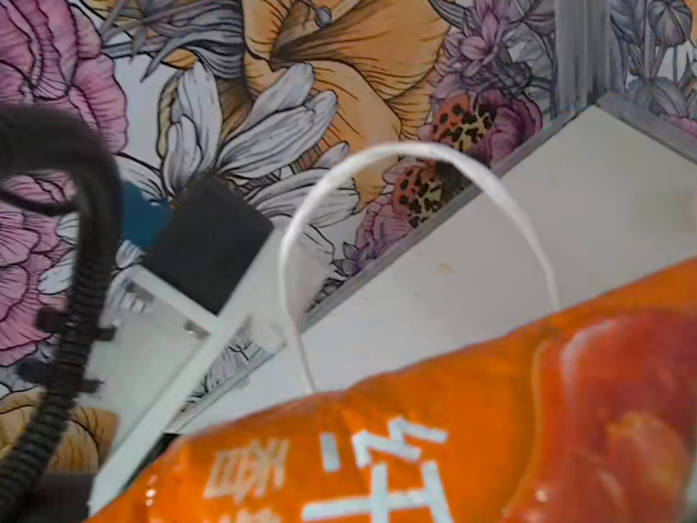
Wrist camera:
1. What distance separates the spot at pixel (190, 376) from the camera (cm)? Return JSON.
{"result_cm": 15.7}
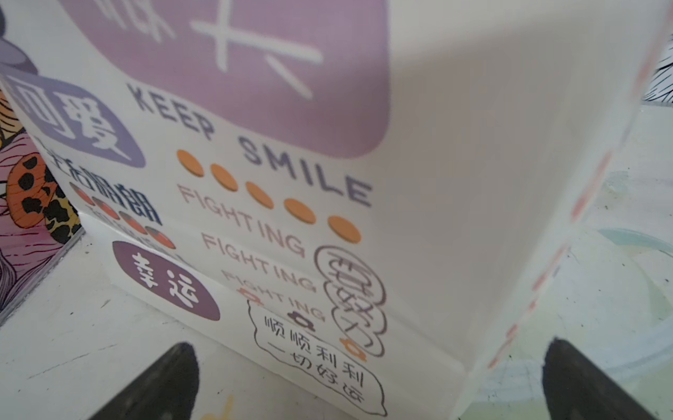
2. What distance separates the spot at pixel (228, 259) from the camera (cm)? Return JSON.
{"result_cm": 13.2}
